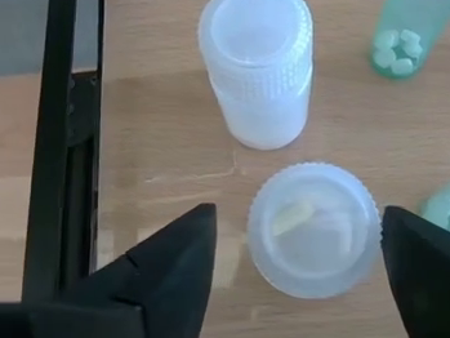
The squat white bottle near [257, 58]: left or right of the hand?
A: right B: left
B
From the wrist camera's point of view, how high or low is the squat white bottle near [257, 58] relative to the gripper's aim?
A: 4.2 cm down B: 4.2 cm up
B
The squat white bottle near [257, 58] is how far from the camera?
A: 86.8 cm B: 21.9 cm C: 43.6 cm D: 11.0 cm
D
